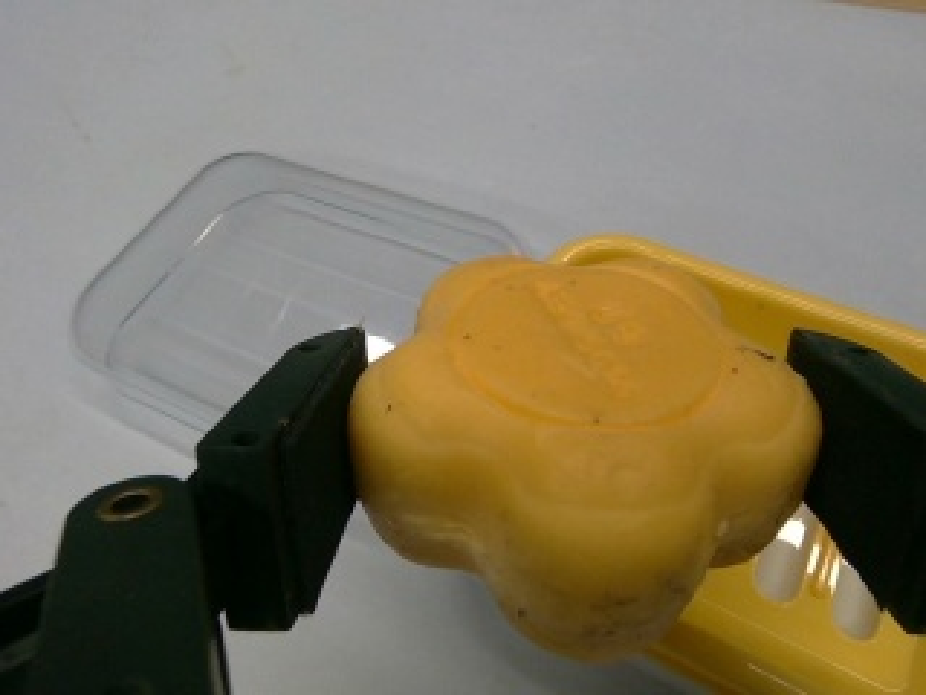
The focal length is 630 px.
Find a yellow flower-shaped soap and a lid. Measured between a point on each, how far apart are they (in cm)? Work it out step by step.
Yellow flower-shaped soap: at (585, 435), depth ≈ 6.9 cm
Lid: at (285, 253), depth ≈ 22.5 cm
Offset across the image ≈ 10.1 cm
Depth offset = 22.5 - 6.9 = 15.6 cm
Straight-line distance = √(offset across the image² + depth offset²) = √(10.1² + 15.6²) = 18.6 cm
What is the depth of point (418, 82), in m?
0.272
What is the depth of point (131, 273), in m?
0.226
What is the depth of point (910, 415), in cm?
7.2
